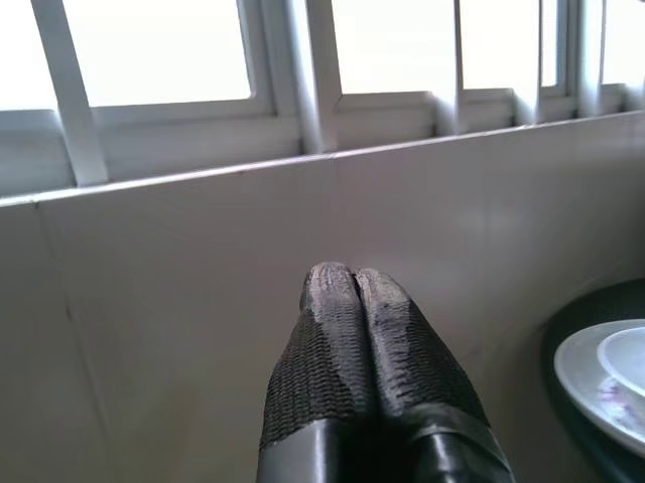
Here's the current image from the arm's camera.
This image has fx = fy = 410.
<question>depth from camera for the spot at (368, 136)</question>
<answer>17.1 in</answer>
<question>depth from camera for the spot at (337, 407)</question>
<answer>2.2 in</answer>
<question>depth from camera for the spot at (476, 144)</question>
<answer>16.0 in</answer>
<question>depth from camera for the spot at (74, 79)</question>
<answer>10.1 in</answer>
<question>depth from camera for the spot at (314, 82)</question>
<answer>14.3 in</answer>
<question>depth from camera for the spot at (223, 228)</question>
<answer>10.6 in</answer>
